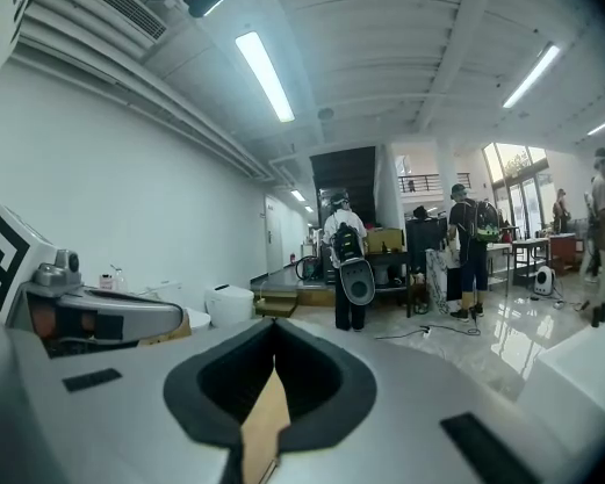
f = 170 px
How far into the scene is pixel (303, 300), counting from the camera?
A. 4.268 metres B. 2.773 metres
B
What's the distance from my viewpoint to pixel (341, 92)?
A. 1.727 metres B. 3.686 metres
A
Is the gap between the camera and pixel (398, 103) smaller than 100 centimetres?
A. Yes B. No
B
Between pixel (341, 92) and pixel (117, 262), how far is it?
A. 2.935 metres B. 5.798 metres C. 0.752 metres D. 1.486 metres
A
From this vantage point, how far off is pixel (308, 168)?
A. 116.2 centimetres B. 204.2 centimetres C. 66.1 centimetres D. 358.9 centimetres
D
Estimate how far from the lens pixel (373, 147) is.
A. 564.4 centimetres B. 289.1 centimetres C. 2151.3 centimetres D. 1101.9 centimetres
B
